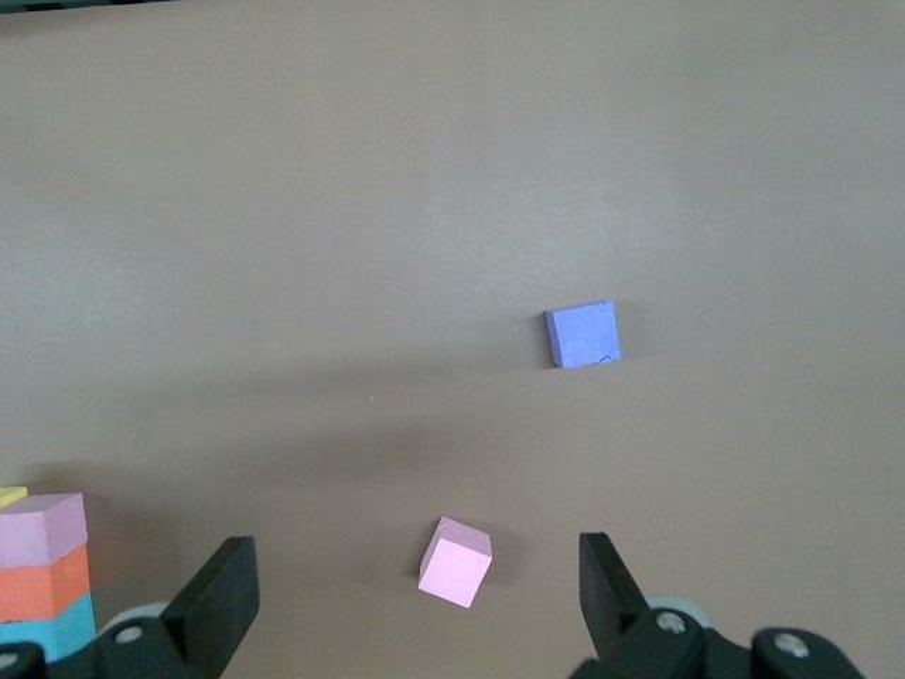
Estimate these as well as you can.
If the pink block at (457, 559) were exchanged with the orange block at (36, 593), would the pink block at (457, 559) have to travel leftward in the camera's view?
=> yes
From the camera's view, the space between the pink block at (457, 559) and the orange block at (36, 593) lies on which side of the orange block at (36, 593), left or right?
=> right
